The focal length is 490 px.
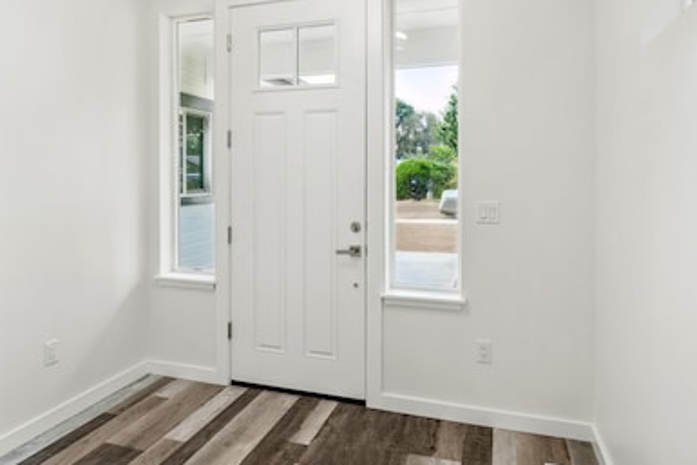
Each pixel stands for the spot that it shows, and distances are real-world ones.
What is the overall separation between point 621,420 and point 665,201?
950mm

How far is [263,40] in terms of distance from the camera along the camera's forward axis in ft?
9.17

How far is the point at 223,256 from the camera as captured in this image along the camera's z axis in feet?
9.78

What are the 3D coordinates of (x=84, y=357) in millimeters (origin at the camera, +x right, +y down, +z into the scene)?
(-1449, 669, 2737)

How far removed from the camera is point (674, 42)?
132 cm

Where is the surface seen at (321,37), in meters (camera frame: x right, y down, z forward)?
(-0.16, -1.14, 2.71)

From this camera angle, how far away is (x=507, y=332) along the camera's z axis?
2.55 metres

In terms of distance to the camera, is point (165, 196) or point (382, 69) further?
point (165, 196)

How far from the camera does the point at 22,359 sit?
2.39 meters

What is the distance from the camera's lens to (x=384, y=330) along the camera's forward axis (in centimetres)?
274

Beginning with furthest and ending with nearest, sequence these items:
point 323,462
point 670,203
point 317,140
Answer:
point 317,140 > point 323,462 > point 670,203

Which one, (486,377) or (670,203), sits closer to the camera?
(670,203)

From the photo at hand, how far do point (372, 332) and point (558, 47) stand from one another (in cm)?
176

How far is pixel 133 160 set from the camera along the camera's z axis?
9.78 ft

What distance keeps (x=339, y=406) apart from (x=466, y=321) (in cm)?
85

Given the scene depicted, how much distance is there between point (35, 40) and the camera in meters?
2.29

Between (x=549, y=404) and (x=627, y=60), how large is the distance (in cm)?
166

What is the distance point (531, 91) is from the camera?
2.38 meters

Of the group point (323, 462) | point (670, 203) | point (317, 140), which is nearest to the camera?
point (670, 203)

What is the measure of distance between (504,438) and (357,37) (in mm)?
2192

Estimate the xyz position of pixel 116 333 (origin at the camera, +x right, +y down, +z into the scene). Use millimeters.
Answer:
(-1376, 586, 2951)

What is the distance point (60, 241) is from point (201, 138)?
103cm

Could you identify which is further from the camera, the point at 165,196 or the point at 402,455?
the point at 165,196
